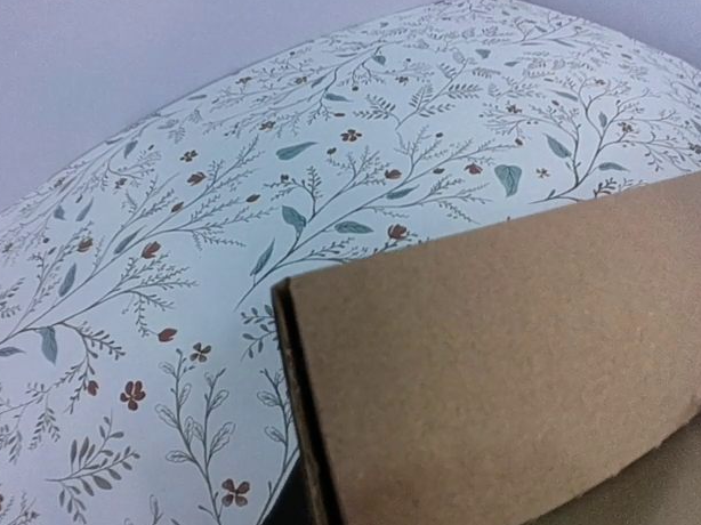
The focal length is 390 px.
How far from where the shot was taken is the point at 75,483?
0.478 ft

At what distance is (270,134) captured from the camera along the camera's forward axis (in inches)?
12.29

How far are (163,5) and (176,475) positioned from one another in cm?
43.2

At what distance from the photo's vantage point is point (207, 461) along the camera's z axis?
0.153m

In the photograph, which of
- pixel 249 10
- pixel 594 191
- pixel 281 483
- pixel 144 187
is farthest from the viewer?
pixel 249 10

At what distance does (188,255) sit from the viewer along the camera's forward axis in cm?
23.6

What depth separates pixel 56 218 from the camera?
291mm

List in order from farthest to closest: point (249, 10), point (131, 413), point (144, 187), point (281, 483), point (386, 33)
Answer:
1. point (386, 33)
2. point (249, 10)
3. point (144, 187)
4. point (131, 413)
5. point (281, 483)

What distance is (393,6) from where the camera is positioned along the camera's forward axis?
494mm

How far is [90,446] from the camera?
0.522 ft

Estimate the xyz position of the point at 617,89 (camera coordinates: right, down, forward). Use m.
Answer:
(0.277, -0.176, 0.310)

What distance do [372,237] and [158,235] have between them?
15.2cm

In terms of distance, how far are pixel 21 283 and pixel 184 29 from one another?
31.4cm

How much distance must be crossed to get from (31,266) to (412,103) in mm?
362

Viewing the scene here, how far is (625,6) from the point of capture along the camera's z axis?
425 mm

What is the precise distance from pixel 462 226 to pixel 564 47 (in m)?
0.354

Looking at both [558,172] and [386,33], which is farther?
[386,33]

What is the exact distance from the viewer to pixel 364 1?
46.5cm

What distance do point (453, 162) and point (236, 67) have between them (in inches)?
12.49

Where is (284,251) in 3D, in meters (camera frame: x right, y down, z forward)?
(-0.039, -0.006, 0.226)

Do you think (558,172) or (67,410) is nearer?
(67,410)

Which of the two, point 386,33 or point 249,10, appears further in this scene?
point 386,33

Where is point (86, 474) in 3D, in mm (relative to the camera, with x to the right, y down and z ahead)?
(-136, 111, 149)
